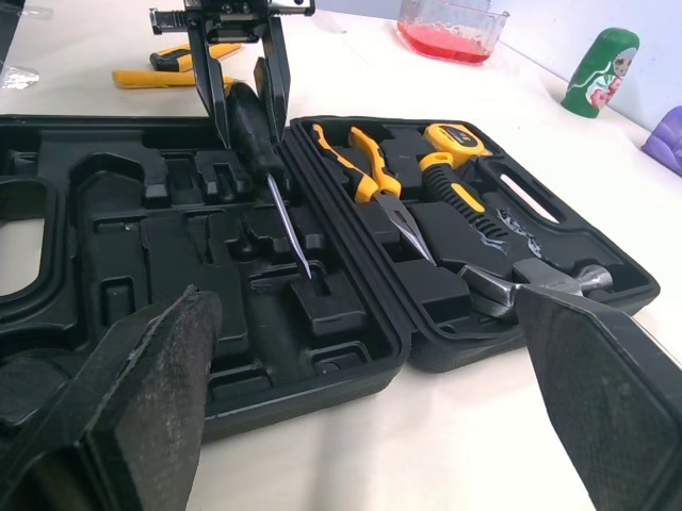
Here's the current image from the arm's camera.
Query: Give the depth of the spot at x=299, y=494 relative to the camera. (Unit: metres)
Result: I'd say 0.161 m.
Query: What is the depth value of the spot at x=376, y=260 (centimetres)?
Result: Roughly 23.1 cm from the viewpoint.
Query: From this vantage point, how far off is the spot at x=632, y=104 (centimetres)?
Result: Estimated at 63.6 cm.
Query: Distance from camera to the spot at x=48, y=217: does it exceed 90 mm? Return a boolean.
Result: true
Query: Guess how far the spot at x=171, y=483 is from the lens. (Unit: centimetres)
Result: Somewhere near 6.6 cm.
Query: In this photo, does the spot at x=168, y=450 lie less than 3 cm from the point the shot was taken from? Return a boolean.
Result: false
